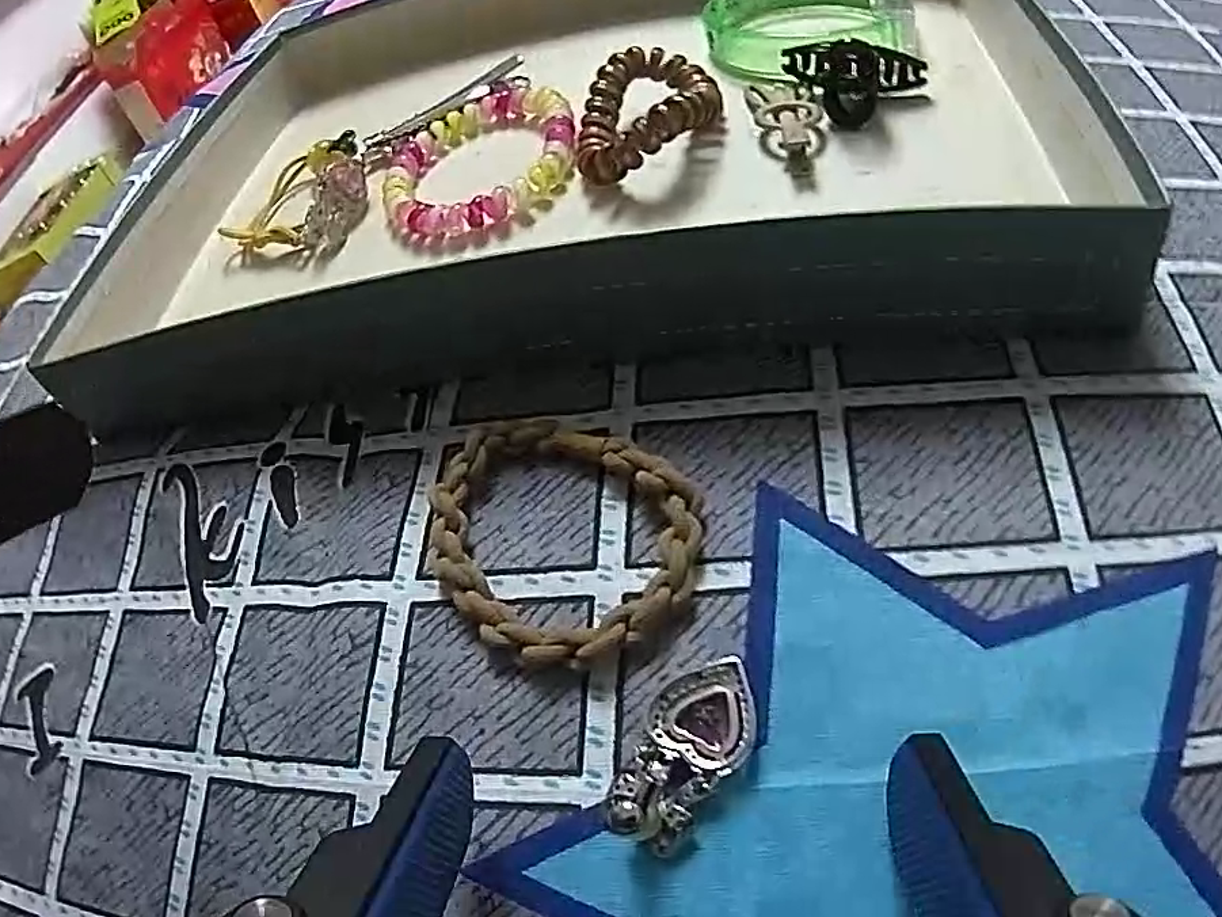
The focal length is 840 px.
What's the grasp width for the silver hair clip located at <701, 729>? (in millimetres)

15 millimetres.

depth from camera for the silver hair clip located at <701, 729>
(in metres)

0.131 metres.

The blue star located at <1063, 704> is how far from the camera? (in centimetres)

12.5 centimetres.

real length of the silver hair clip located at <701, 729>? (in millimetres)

33 millimetres.

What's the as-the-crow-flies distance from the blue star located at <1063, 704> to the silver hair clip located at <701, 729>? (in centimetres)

6.0 centimetres.

